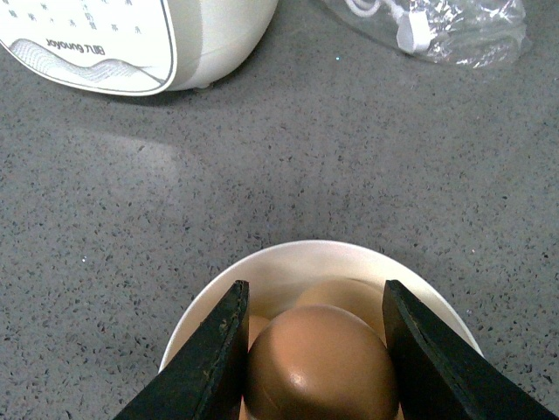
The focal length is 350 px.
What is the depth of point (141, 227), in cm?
21.4
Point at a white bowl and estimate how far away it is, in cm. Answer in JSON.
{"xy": [282, 270], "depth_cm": 15.0}
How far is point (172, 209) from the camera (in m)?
0.221
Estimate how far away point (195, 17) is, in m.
0.214
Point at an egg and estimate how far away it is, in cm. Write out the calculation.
Position in the image: (320, 365)
Edge pixels: (248, 362), (390, 362)
Size in pixels = 390 - 248 = 142 px
Physical size ≈ 3.5 cm
Distance from the camera = focal length × physical size / size in pixels = 350 × 3.5 / 142 = 8.6 cm
